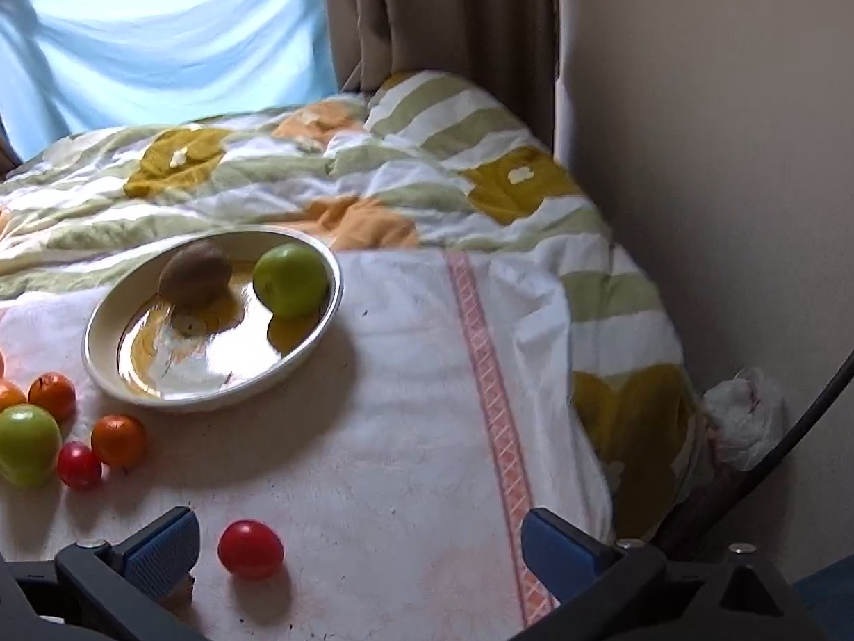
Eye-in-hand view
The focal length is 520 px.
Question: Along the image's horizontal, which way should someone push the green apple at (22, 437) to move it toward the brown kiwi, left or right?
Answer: right

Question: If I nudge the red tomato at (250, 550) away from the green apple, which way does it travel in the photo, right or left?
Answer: right

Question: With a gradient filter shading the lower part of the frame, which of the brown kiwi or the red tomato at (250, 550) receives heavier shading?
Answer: the red tomato

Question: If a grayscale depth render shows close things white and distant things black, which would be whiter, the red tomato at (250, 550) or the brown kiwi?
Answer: the red tomato

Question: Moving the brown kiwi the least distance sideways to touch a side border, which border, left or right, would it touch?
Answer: left

